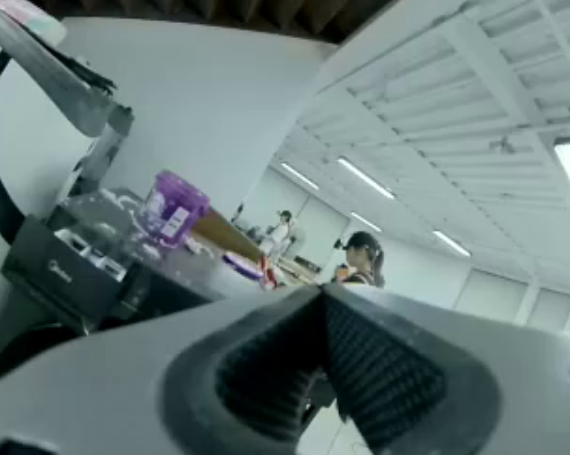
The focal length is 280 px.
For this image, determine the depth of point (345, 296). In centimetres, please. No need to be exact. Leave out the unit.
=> 11
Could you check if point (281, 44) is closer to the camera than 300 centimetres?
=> yes
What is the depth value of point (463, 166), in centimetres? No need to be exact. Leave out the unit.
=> 279
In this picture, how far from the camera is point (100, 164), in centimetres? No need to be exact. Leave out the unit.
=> 141
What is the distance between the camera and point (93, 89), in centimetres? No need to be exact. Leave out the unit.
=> 72
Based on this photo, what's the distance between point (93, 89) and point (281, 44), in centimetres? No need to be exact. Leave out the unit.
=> 160
